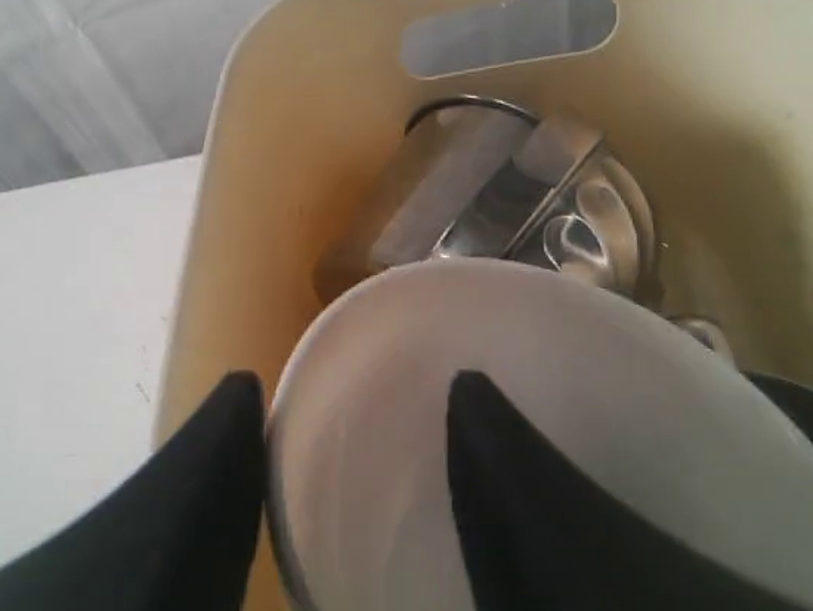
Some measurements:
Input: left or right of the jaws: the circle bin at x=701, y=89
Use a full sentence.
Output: Relative to the end effector, the circle bin at x=701, y=89 falls on the right.
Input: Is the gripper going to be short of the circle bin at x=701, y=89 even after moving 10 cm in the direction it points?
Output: yes
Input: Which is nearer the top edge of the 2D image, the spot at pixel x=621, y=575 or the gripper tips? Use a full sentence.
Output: The gripper tips are nearer the top of the 2D image than the spot at pixel x=621, y=575.
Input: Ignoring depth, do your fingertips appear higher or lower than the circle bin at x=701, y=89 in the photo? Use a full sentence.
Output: The fingertips are lower in the photo.
